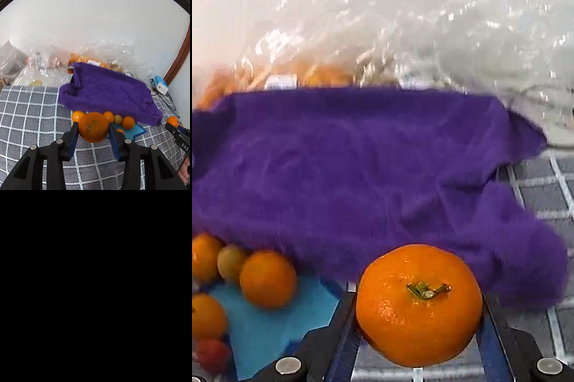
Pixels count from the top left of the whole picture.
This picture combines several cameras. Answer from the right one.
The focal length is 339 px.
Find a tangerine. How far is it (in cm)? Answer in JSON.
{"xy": [419, 304], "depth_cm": 9.5}
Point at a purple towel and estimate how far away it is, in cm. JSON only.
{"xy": [346, 182], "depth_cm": 28.4}
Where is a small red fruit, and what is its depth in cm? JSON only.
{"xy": [212, 355], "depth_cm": 16.6}
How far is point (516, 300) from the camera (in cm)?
19.9
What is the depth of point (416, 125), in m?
0.34
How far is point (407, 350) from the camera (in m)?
0.09
